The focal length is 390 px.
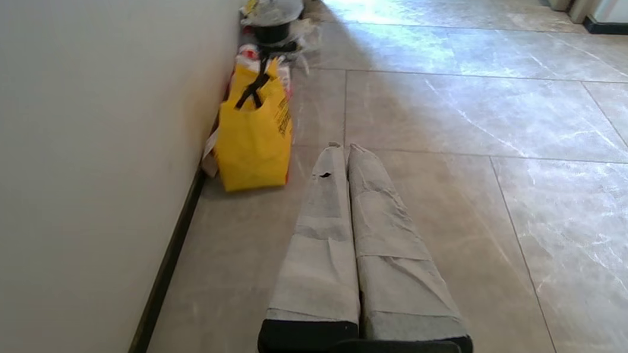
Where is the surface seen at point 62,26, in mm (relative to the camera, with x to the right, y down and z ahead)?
(-320, -191, 481)

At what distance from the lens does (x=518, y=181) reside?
1041 millimetres

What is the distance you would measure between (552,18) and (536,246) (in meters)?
1.328

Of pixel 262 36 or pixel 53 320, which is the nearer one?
pixel 53 320

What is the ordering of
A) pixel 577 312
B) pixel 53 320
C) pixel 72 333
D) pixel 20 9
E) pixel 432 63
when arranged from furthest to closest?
pixel 432 63, pixel 577 312, pixel 72 333, pixel 53 320, pixel 20 9

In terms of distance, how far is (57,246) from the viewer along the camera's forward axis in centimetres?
49.9

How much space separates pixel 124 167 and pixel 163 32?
295 millimetres

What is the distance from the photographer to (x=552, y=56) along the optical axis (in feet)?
4.923

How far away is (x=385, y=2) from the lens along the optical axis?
1.829m

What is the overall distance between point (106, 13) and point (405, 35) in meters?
1.276

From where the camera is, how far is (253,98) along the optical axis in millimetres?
916

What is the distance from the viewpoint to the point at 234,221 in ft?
3.059

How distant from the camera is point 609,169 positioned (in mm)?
1075

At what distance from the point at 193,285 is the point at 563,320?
762mm

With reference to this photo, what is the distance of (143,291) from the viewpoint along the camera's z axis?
2.430 feet

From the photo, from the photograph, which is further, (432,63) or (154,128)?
(432,63)

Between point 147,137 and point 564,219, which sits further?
point 564,219

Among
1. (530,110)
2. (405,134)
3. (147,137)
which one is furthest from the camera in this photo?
(530,110)

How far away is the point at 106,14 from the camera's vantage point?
572mm

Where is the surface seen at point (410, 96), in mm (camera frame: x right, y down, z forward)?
(320, -269, 1302)

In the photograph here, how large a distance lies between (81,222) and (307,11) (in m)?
1.483

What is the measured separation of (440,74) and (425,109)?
0.233 metres

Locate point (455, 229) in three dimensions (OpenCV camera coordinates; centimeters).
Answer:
(33.7, 12.7, 92.7)
